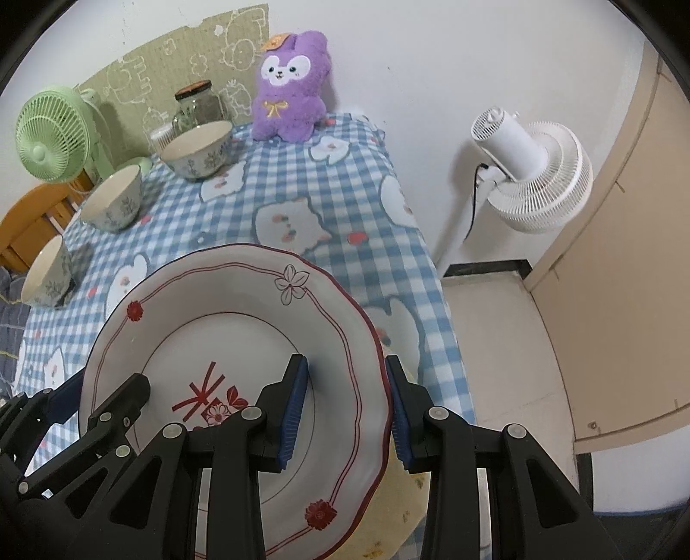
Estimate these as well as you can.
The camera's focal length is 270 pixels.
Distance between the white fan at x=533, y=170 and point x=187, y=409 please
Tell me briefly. The Euclidean distance from the white fan at x=533, y=170 to point x=187, y=409 measures 62.6 centimeters.
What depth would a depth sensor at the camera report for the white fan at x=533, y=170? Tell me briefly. Looking through the camera, the white fan at x=533, y=170 is about 38.9 centimeters away.
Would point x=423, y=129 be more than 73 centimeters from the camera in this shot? no
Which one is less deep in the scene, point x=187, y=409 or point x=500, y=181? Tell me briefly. Comparing point x=187, y=409 with point x=500, y=181, the nearer to the camera is point x=187, y=409.
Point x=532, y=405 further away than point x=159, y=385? yes
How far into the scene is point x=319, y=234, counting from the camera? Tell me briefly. Seen from the camera, point x=319, y=234 lies at a depth of 28.5 centimeters.
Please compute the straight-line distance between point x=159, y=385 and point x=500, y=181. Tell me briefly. Straight-line distance, point x=159, y=385 to point x=500, y=181: 63.5 centimeters.
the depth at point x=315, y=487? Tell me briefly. From the viewpoint of this photo, point x=315, y=487 is 9.0 centimeters away.
